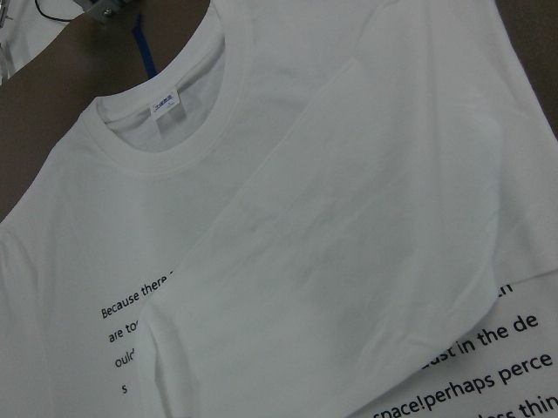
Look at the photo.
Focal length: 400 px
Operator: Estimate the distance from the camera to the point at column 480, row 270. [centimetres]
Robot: around 25 cm
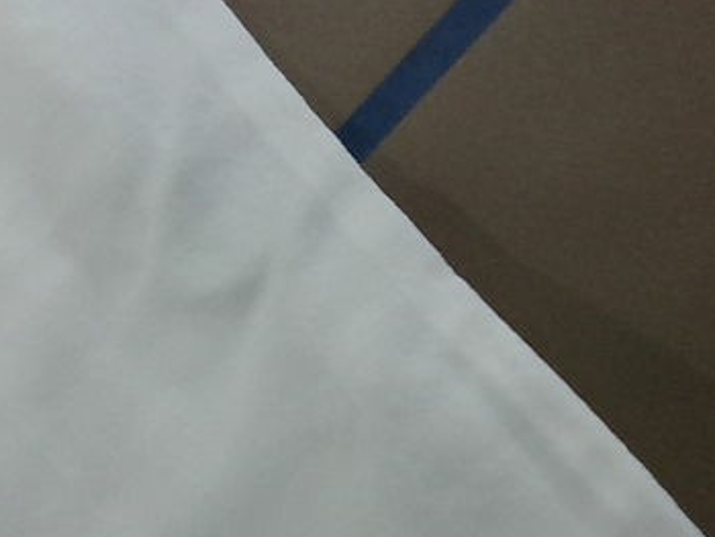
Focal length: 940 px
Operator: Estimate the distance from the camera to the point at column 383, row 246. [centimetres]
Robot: around 21 cm
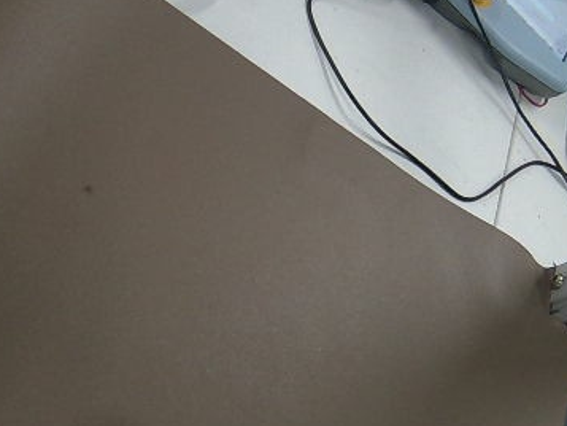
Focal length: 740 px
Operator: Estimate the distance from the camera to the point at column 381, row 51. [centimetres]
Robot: around 61 cm
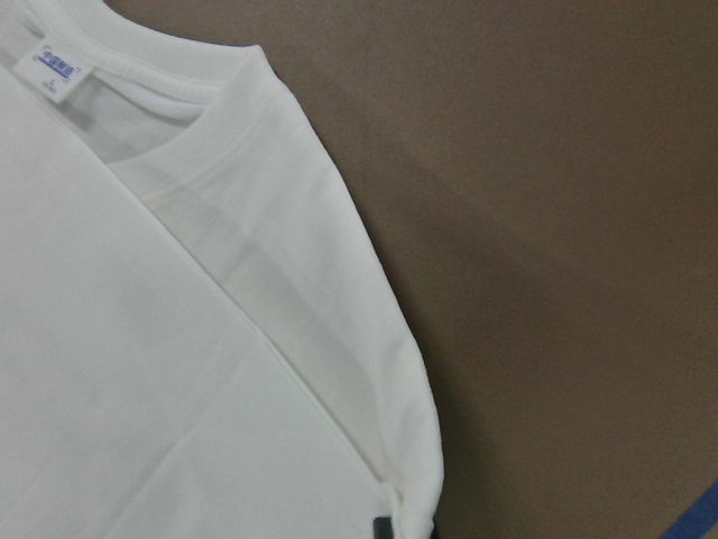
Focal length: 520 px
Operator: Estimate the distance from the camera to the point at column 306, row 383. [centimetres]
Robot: around 21 cm
